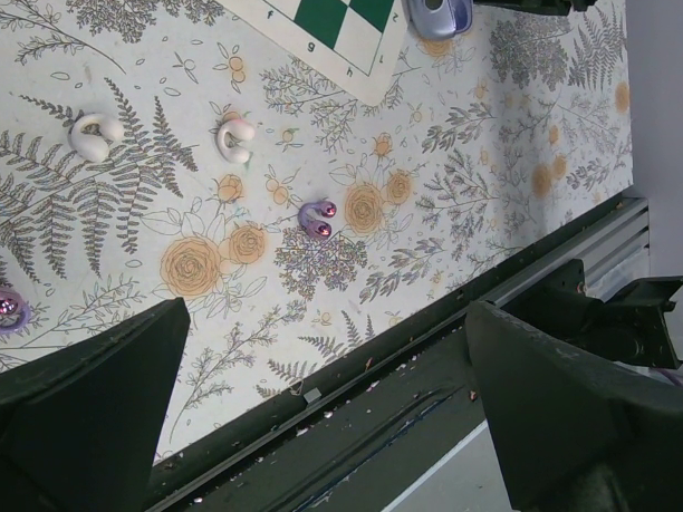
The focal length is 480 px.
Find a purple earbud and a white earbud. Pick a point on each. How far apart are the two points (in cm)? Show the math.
Purple earbud: at (317, 228), depth ≈ 34.6 cm
White earbud: at (90, 146), depth ≈ 25.4 cm
Gap in the image plane ≈ 12.5 cm
Depth gap = 34.6 − 25.4 = 9.2 cm
Total distance = √(gap in the image plane² + depth gap²) = √(12.5² + 9.2²) = 15.5 cm
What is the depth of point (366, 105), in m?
0.375
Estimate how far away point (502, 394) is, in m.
0.118
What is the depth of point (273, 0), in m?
0.320
